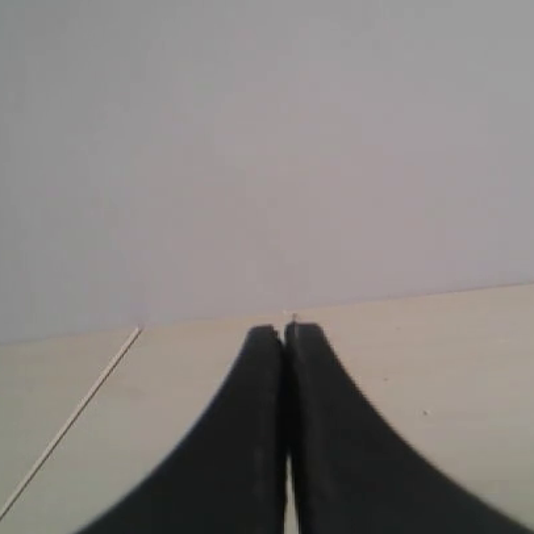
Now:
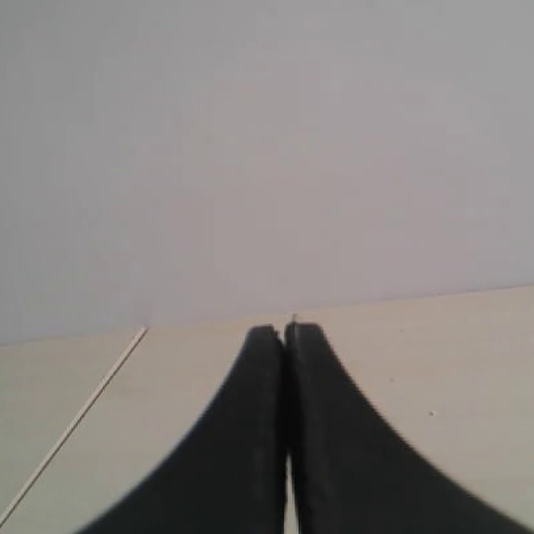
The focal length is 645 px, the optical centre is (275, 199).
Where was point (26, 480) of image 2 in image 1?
[21, 481]
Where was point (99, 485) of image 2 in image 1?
[94, 486]
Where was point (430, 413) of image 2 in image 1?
[425, 412]
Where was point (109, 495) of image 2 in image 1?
[104, 495]
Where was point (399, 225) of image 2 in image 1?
[394, 225]
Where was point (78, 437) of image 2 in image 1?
[72, 437]
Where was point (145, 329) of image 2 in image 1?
[139, 329]
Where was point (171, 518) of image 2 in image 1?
on the gripper
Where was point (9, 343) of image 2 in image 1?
[3, 344]
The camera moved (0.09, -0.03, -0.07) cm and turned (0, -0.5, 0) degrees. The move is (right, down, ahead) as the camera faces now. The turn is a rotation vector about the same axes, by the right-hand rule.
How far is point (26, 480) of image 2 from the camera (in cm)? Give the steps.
In image 1: (21, 481)
Lens distortion: small
Without the rotation = (21, 481) rotated by (0, 0.5, 0) degrees = (27, 480)
Shift in x = 27 - 26 = 1 px, too small to triangulate
Depth ≈ 54.1 cm
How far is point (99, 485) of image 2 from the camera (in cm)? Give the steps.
In image 1: (94, 486)
Lens distortion: small
Without the rotation = (94, 486) rotated by (0, 0.5, 0) degrees = (100, 485)
Shift in x = 100 - 99 = 1 px, too small to triangulate
Depth ≈ 51.4 cm
